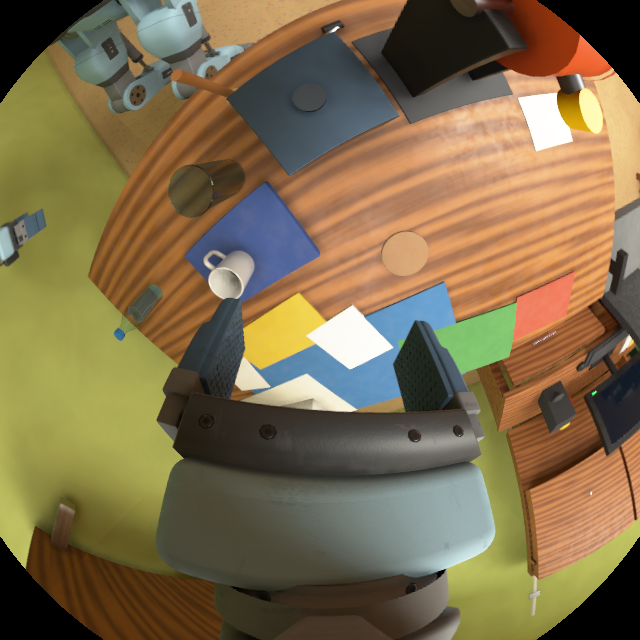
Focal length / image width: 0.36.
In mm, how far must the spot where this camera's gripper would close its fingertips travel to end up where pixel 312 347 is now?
619

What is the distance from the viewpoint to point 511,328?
2.066 feet

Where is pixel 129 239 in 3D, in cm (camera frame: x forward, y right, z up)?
(51.7, -58.6, 24.8)

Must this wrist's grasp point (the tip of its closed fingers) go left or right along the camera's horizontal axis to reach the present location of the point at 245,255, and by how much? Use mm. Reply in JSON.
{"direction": "left", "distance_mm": 177}

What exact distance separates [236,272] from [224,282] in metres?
0.09

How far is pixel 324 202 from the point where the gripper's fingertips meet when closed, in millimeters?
419

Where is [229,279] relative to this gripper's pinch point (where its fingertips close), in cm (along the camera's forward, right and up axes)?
(40.7, -22.7, 10.9)

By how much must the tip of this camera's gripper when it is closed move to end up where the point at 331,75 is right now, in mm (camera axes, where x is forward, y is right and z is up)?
(70, 13, 360)

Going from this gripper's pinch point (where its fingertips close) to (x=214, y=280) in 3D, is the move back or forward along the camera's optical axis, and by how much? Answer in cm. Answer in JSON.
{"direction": "forward", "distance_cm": 35.7}

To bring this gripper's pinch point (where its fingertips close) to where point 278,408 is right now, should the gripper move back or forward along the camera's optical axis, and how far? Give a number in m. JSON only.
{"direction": "back", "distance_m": 0.068}

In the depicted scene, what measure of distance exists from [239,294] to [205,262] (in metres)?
0.10

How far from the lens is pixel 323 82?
0.21 m

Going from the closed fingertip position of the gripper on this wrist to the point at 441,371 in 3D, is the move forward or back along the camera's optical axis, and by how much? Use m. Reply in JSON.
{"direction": "back", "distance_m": 0.037}

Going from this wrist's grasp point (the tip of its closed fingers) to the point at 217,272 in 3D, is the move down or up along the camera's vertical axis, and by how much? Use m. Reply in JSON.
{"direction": "up", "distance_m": 0.119}

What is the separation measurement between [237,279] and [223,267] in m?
0.11

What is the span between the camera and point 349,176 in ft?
1.36

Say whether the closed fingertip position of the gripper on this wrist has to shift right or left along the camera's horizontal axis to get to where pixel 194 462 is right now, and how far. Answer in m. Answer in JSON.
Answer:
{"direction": "left", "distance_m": 0.036}

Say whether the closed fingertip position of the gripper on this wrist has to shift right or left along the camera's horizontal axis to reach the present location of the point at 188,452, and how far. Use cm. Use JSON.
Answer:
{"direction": "left", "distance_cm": 3.8}

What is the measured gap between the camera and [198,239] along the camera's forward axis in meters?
0.53

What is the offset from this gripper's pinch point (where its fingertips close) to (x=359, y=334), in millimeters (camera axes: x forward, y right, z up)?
(561, 115, -35)
